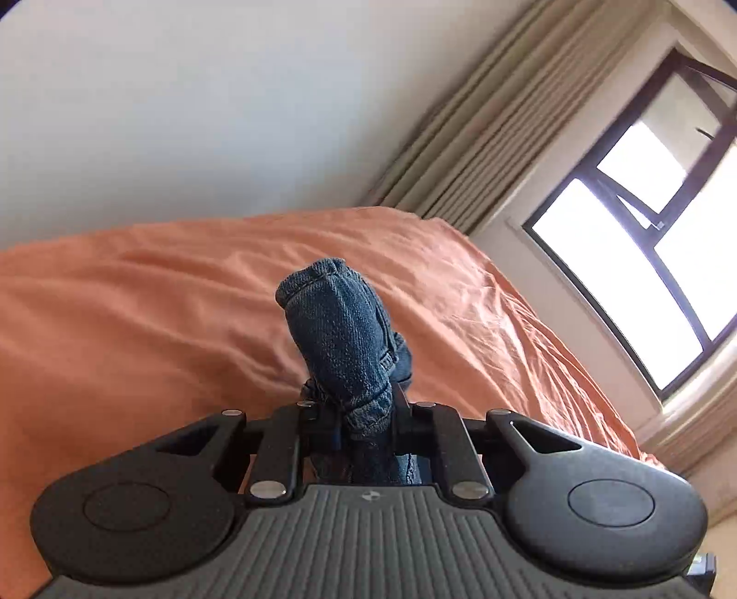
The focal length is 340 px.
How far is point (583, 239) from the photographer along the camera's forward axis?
5.128 feet

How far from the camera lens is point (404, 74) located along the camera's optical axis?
104.4cm

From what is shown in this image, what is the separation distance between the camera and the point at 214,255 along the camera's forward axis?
0.966 ft

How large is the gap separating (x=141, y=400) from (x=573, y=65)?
1.81 meters

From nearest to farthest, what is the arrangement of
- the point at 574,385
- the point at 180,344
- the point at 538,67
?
the point at 180,344 < the point at 574,385 < the point at 538,67

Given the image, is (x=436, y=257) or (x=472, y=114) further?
(x=472, y=114)

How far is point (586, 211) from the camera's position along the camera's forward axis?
151.6 centimetres

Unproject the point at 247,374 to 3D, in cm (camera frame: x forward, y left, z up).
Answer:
(23.5, 8.9, -4.9)

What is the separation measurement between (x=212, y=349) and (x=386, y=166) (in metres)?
1.53

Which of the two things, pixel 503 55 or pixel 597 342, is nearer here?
pixel 503 55

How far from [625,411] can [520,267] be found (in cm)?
105.5

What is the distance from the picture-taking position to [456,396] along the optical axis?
0.41 m

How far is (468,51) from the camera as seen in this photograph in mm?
1128

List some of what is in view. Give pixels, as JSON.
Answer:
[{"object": "window", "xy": [645, 258]}]

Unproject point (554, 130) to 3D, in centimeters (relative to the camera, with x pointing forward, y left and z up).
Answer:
(120.2, -80.9, 77.8)

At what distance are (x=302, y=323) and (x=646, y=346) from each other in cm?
216.9

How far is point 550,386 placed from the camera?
659mm

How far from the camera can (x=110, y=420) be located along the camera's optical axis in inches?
5.57
